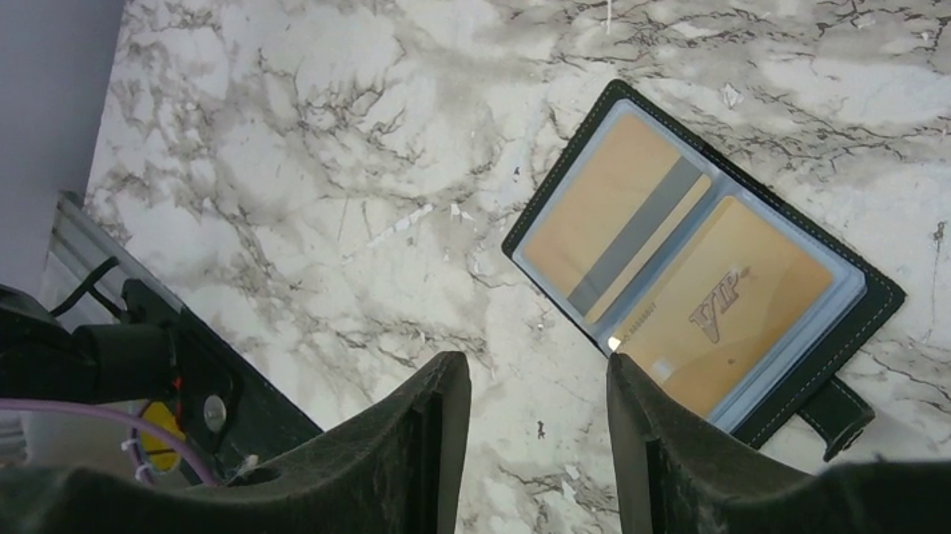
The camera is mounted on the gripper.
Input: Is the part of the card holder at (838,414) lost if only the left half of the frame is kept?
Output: yes
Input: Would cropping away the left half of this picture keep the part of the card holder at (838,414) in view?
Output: yes
